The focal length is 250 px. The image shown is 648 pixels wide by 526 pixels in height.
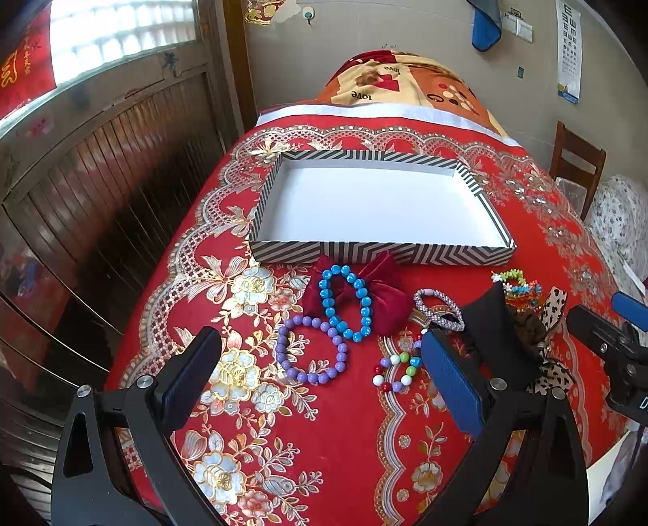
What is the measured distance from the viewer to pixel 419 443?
160 millimetres

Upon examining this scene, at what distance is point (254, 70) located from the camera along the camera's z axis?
0.66m

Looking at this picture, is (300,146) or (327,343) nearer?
(327,343)

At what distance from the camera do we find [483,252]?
252 millimetres

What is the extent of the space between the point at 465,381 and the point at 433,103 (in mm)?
677

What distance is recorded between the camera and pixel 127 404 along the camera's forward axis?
0.05 meters

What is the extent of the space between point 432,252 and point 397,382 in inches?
5.66

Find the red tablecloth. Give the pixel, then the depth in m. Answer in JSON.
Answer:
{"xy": [344, 445], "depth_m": 0.166}

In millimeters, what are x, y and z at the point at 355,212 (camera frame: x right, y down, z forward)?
(48, -73, 338)

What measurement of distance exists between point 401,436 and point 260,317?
0.580 ft

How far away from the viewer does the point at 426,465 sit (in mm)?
145

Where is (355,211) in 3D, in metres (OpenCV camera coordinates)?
(0.048, -0.076, 0.341)

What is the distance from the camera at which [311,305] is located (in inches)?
9.57

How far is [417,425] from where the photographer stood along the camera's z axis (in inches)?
6.72

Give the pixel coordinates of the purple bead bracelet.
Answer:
(310, 350)

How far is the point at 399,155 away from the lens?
393 millimetres

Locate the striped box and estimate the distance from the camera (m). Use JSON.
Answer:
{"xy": [425, 253], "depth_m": 0.258}

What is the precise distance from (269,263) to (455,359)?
0.784ft

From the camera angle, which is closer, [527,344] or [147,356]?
[527,344]

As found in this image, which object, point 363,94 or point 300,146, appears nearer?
point 300,146
